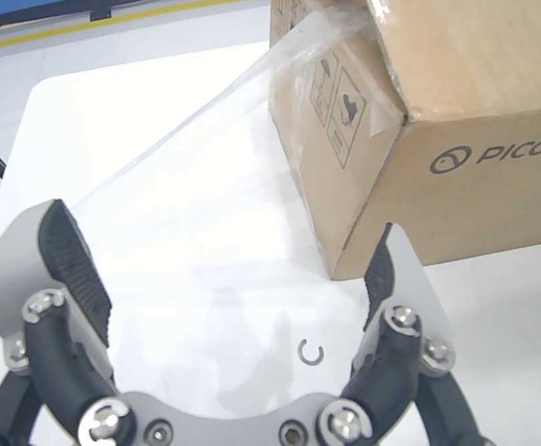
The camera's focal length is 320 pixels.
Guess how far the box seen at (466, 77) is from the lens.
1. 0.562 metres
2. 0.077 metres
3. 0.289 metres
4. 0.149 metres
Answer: 4
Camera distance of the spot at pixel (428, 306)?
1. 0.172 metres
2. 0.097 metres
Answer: 2
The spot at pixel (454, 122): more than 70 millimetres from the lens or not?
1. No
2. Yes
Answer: 2
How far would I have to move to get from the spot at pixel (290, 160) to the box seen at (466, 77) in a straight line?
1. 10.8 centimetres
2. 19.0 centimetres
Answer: 2
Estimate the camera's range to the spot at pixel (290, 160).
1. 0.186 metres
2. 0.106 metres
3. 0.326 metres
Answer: 3
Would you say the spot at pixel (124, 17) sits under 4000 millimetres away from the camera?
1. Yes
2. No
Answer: 1
